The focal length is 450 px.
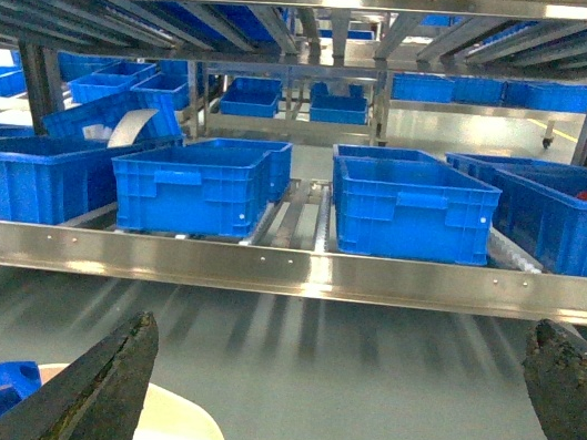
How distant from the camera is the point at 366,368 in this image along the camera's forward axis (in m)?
1.158

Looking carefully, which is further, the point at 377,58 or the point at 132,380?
the point at 377,58

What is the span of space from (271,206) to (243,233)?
408 millimetres

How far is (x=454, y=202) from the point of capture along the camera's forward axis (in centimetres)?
92.9

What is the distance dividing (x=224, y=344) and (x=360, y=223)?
513 millimetres

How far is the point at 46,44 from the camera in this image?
62.29 inches

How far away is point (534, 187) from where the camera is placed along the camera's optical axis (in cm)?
107.8

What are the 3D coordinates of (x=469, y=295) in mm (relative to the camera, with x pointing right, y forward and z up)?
(364, 917, -156)

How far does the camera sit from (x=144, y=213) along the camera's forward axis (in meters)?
1.043

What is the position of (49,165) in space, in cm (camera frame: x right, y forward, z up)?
(-52.8, 95.2, 11.8)

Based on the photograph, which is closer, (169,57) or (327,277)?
(327,277)

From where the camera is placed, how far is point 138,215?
104.5 centimetres

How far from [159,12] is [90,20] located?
0.916ft

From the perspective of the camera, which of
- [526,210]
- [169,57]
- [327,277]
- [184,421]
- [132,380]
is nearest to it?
[132,380]

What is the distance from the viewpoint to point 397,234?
97.6cm

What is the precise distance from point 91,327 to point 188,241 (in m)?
0.527

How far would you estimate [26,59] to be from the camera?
1584mm

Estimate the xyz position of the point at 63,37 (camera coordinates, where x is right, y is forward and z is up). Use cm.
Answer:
(-79.9, 154.0, 63.8)

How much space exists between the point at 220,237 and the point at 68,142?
27.34 inches

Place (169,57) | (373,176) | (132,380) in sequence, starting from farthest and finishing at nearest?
(169,57)
(373,176)
(132,380)

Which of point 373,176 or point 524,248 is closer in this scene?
point 524,248

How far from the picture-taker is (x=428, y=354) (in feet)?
4.037

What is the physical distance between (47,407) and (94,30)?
1.643 m
